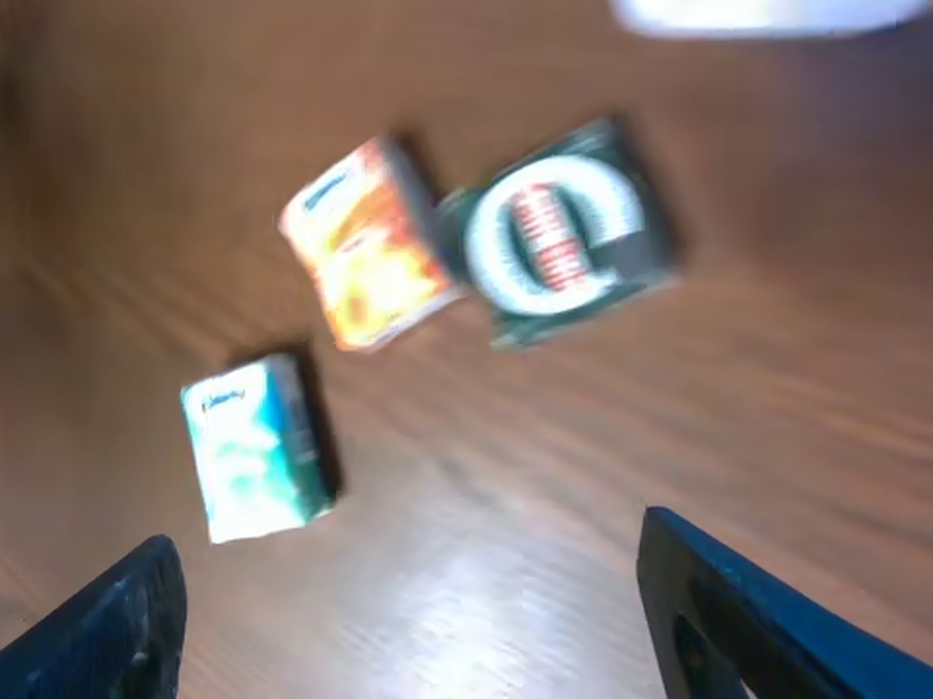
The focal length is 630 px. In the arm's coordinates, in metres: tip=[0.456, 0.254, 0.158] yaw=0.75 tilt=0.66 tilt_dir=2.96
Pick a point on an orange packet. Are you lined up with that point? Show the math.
Orange packet: at (356, 216)
Going straight down, the gripper lands at: (573, 470)
Offset right in the image ≈ -0.077 m
Offset up in the image ≈ 0.101 m
Image right, in the arm's axes = (cos(yaw), sin(yaw)) = (cos(0.75), sin(0.75)) = (0.732, 0.682)
Image up, in the arm's axes = (-sin(yaw), cos(yaw)) = (-0.682, 0.732)
Move = offset right × image right + offset up × image up = -0.077 × (0.732, 0.682) + 0.101 × (-0.682, 0.732) = (-0.125, 0.021) m
Target = tip + move = (0.456, 0.254) + (-0.125, 0.021) = (0.331, 0.275) m
Length of the move = √((-0.125)² + 0.021²) = 0.127 m
Lined up (within 0.02 m)? 0.127 ≥ 0.02, so no
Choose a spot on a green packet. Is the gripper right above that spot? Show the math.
Green packet: at (556, 233)
Going straight down, the gripper lands at: (573, 470)
Offset right in the image ≈ 0.000 m
Offset up in the image ≈ 0.087 m
Image right, in the arm's axes = (cos(yaw), sin(yaw)) = (cos(0.75), sin(0.75)) = (0.732, 0.682)
Image up, in the arm's axes = (-sin(yaw), cos(yaw)) = (-0.682, 0.732)
Move = offset right × image right + offset up × image up = 0.000 × (0.732, 0.682) + 0.087 × (-0.682, 0.732) = (-0.059, 0.064) m
Target = tip + move = (0.456, 0.254) + (-0.059, 0.064) = (0.397, 0.318) m
Length of the move = √((-0.059)² + 0.064²) = 0.087 m
Lined up (within 0.02 m)? 0.087 ≥ 0.02, so no
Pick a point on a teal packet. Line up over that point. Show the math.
Teal packet: at (245, 406)
Going straight down, the gripper lands at: (573, 470)
Offset right in the image ≈ -0.135 m
Offset up in the image ≈ 0.024 m
Image right, in the arm's axes = (cos(yaw), sin(yaw)) = (cos(0.75), sin(0.75)) = (0.732, 0.682)
Image up, in the arm's axes = (-sin(yaw), cos(yaw)) = (-0.682, 0.732)
Move = offset right × image right + offset up × image up = -0.135 × (0.732, 0.682) + 0.024 × (-0.682, 0.732) = (-0.115, -0.075) m
Target = tip + move = (0.456, 0.254) + (-0.115, -0.075) = (0.341, 0.179) m
Length of the move = √((-0.115)² + (-0.075)²) = 0.137 m
Lined up before the move (within 0.02 m)? 0.137 ≥ 0.02, so no
